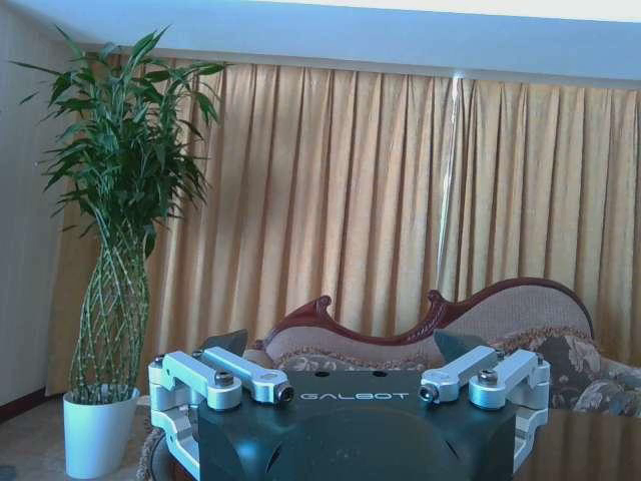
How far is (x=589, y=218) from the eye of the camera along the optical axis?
8.430 ft

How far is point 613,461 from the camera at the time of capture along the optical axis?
0.60 meters

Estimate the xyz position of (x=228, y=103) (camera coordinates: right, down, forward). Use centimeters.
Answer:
(-62.6, -95.6, 265.8)

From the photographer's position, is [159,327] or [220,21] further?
[159,327]

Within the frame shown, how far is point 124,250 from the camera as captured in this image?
6.336 ft

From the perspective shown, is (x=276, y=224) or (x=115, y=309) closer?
(x=115, y=309)

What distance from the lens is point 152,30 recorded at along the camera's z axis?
7.184ft

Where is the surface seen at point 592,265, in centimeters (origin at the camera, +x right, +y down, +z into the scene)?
(176.9, 13.0, 255.4)

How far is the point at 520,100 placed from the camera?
8.640 feet

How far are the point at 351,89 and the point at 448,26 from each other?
32.71 inches

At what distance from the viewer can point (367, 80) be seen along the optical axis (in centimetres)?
263.7

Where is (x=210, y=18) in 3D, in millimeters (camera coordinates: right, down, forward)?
(-578, -1183, 2044)

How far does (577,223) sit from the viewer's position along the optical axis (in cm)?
256.7

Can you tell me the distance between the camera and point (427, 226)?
2.57 m

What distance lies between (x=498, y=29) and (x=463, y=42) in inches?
7.63

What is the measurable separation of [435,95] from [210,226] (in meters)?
1.72

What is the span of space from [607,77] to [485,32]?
39.96 inches

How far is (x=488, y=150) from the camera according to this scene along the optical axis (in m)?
2.62

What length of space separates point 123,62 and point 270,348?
2.08 meters

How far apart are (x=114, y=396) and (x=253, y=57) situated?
7.080ft
